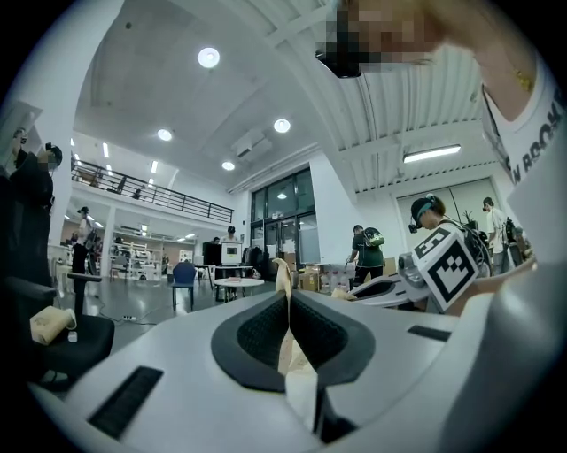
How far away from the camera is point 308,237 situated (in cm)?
459.9

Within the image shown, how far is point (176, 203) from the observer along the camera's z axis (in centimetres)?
471.9

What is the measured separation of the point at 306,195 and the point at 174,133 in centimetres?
588.7

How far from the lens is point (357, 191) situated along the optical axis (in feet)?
11.62

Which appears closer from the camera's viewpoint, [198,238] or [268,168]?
[268,168]

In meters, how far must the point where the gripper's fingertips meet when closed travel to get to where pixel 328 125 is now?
2.12

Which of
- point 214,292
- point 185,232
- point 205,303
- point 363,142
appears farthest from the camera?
point 185,232

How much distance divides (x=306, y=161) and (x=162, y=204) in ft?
19.84

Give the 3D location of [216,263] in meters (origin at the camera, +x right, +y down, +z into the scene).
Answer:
(-1.439, 0.804, 2.513)

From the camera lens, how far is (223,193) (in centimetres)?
661.3

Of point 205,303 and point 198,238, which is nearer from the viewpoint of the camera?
point 205,303

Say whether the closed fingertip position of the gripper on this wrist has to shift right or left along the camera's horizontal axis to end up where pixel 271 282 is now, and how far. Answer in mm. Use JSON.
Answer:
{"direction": "left", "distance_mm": 552}

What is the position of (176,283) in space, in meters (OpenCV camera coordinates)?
(-1.929, 1.046, 1.847)

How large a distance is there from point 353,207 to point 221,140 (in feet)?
18.35

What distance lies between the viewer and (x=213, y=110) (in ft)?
11.15

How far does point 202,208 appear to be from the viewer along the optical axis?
544.4 centimetres

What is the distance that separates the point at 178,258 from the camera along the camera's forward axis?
17.098 feet

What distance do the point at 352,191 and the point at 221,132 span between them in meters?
5.14

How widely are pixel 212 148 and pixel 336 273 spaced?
6674 mm

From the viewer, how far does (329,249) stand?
3788 mm

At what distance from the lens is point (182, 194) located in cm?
482.4

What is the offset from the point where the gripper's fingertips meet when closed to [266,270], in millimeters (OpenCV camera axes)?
(-820, 1794, 5043)

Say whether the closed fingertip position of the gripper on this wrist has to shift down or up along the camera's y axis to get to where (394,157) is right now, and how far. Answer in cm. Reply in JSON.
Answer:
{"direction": "up", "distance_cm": 137.3}

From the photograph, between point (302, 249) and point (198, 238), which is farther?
point (198, 238)

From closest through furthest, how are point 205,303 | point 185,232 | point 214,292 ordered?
point 205,303
point 214,292
point 185,232

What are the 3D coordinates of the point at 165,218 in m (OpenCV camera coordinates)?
(-4.640, -0.204, 4.085)

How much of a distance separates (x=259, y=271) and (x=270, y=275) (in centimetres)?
48.1
